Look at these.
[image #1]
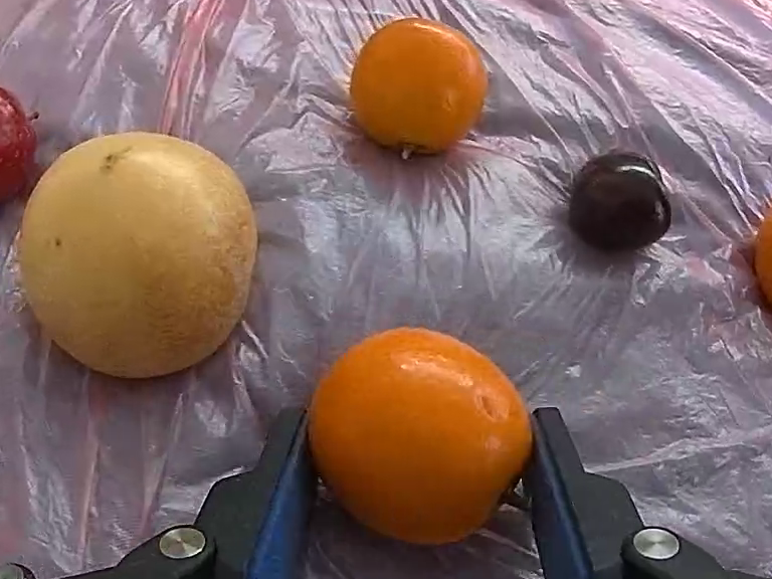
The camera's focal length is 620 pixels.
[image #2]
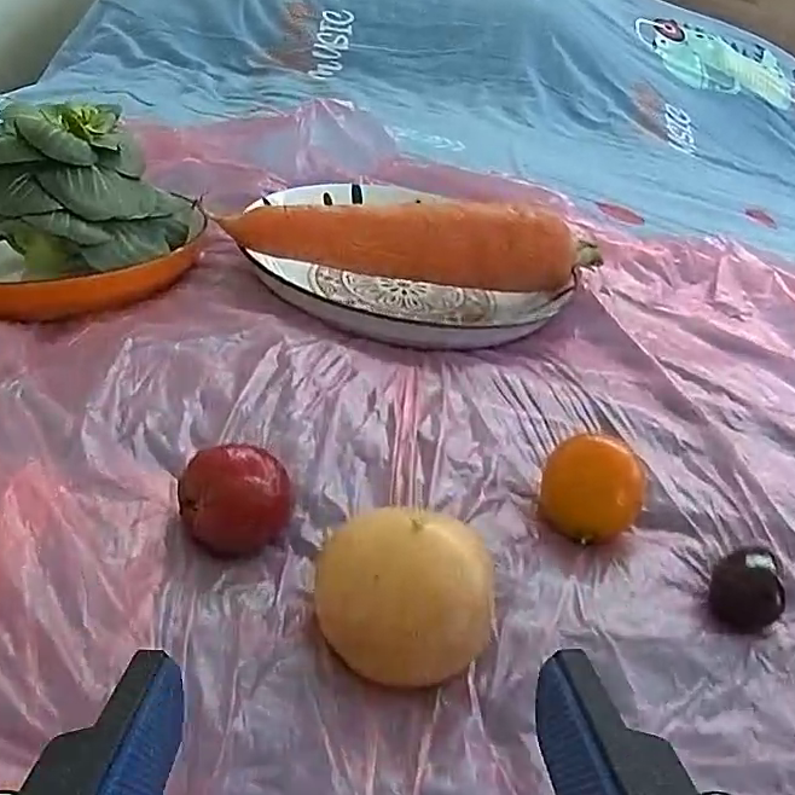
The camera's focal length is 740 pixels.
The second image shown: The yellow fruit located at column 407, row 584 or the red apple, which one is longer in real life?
the yellow fruit

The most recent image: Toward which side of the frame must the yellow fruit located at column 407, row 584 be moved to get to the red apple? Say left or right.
left

